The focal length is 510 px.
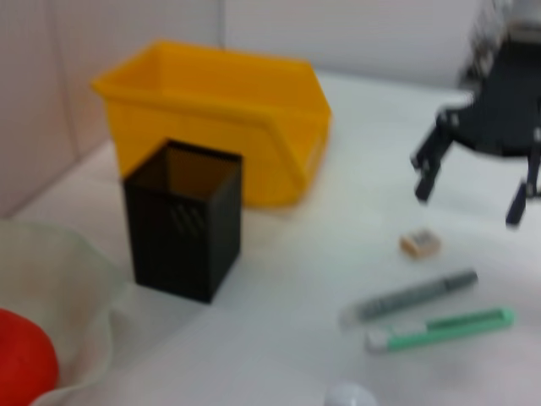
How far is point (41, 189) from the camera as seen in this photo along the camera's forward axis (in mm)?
538

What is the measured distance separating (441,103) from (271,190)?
1.480ft

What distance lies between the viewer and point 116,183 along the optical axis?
0.60 metres

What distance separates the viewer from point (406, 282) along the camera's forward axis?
47.6cm

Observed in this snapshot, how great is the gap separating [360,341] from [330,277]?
0.08m

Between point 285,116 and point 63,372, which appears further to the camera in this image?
point 285,116

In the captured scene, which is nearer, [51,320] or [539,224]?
[51,320]

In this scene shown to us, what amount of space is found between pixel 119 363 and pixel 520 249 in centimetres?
39.9

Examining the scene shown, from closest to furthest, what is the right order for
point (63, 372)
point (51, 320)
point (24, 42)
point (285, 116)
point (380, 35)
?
point (63, 372) → point (51, 320) → point (24, 42) → point (285, 116) → point (380, 35)

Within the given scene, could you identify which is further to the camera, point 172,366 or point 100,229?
point 100,229

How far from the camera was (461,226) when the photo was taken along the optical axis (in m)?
0.56

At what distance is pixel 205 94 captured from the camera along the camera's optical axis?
626 millimetres

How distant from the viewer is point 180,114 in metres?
0.49

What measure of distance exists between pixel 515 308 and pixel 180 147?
1.061ft

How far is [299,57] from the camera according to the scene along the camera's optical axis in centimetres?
87.7

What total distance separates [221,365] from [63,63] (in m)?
0.34

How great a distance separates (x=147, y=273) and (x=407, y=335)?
0.22 metres

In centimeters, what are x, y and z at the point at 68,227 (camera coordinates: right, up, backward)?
(-19.7, -2.2, -52.2)

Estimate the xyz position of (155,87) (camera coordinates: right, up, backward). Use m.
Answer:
(-0.129, 0.139, -0.610)

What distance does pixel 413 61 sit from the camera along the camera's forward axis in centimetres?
83.2

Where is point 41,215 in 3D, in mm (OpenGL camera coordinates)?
(-230, -10, -537)

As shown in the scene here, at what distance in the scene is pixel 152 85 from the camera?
1.981ft

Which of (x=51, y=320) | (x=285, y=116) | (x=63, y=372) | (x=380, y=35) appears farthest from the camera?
(x=380, y=35)
